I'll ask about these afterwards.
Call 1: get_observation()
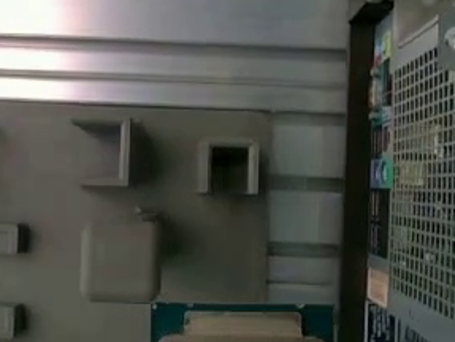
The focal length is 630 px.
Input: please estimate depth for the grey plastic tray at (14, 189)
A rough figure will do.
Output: 37 cm
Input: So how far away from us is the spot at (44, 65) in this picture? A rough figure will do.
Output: 38 cm
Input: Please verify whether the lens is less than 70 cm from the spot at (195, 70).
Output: yes
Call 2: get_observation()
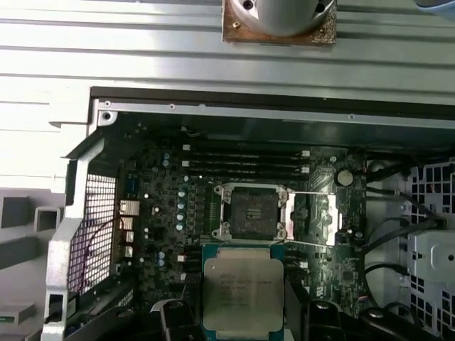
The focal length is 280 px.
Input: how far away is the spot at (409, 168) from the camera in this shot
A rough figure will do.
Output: 37 cm
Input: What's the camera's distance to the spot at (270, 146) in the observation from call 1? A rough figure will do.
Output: 38 cm
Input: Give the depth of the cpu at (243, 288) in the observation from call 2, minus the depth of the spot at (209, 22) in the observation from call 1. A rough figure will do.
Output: -24 cm
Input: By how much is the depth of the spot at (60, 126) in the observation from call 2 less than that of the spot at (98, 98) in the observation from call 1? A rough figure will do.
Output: 15 cm
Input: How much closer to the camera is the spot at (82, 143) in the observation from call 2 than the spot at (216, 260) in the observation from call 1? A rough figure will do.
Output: 16 cm
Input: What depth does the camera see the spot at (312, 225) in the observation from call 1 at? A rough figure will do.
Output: 38 cm
